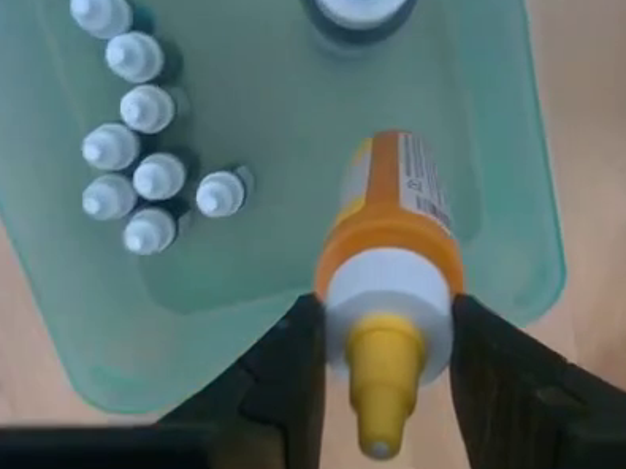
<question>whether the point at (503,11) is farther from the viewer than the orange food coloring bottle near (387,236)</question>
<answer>Yes.</answer>
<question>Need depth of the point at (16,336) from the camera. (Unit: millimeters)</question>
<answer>Estimated at 262 millimetres.</answer>
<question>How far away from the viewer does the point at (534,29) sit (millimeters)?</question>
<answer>Maybe 221 millimetres.</answer>
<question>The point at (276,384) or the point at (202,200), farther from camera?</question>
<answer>The point at (202,200) is deeper.</answer>
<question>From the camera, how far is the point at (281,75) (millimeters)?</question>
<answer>Somewhere near 226 millimetres.</answer>
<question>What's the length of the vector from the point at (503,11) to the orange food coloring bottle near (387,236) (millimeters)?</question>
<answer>Best guess: 160 millimetres.</answer>
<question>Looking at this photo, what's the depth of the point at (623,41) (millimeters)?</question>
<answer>Close to 222 millimetres.</answer>
